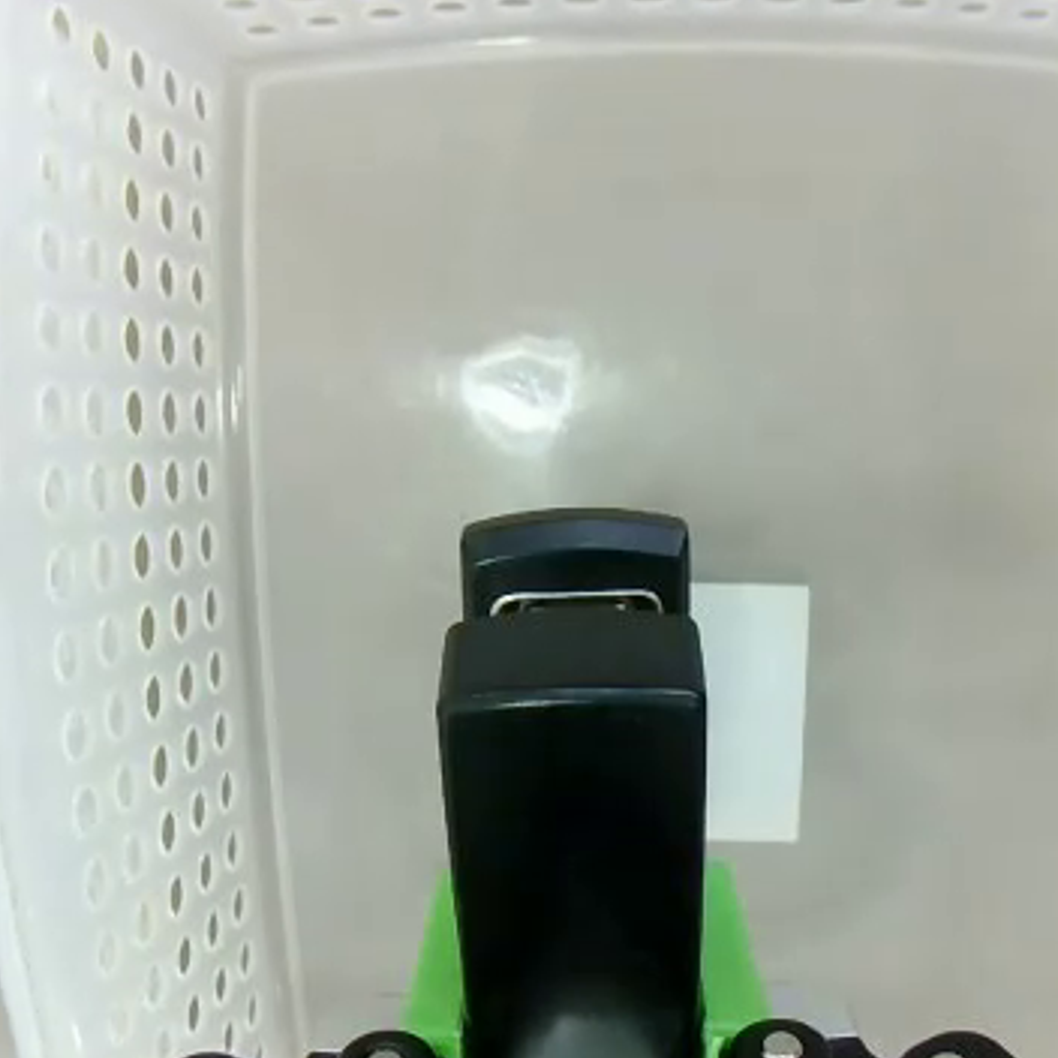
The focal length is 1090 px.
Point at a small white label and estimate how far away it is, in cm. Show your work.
Position in the image: (752, 626)
Opposite edges: (751, 587), (751, 840)
Apparent size = 840 − 587 = 253 px
Real size ≈ 4.9 cm
Distance from the camera = focal length × real size ÷ apparent size = 1090 × 4.9 ÷ 253 = 21.1 cm
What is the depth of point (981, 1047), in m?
0.100
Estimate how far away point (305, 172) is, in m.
0.195
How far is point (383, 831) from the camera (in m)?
0.216
